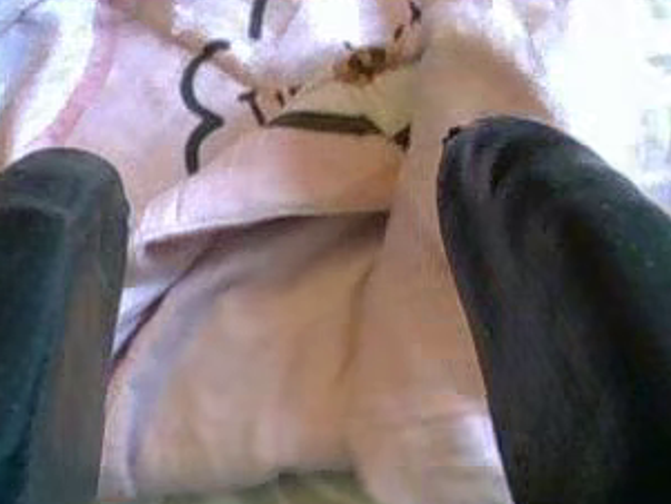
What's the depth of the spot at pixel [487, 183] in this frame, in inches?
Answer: It's 3.6 inches away.
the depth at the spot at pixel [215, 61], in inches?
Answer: 12.2 inches.
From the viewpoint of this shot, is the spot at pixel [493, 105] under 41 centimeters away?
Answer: Yes.
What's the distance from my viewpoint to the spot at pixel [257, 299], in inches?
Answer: 10.7 inches.
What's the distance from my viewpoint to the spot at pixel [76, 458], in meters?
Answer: Roughly 0.068 meters.
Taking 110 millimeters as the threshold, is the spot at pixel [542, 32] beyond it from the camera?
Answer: Yes.
